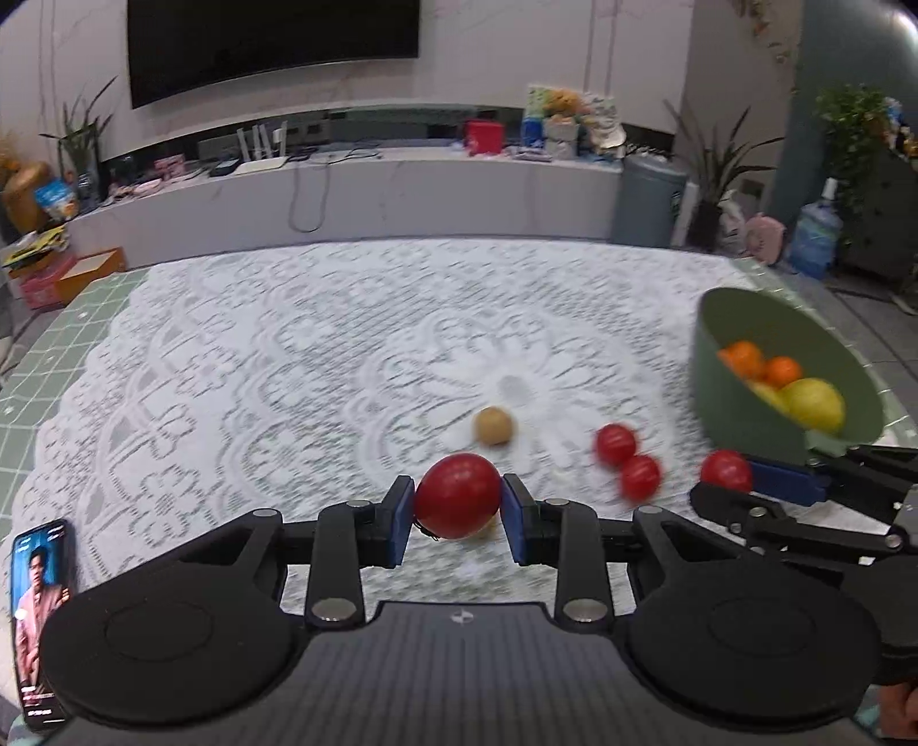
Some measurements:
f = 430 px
> Reply with right or left: which side of the round red tomato-like fruit seen at (457, 498) is the green bowl seen at (738, 420) on in the image?
Options: left | right
right
> Hey, quick question: would the round red tomato-like fruit seen at (457, 498) be too wide for the gripper if the fingers open to 1cm?
Options: Yes | No
Yes
> Horizontal position check: is the round red tomato-like fruit seen at (457, 498) right or left of the red tomato seen at (728, 470) in the image?
Options: left | right
left
> would the green bowl seen at (738, 420) travel farther from the camera or closer to it on its way to the round red tomato-like fruit seen at (457, 498)?
Options: farther | closer
closer
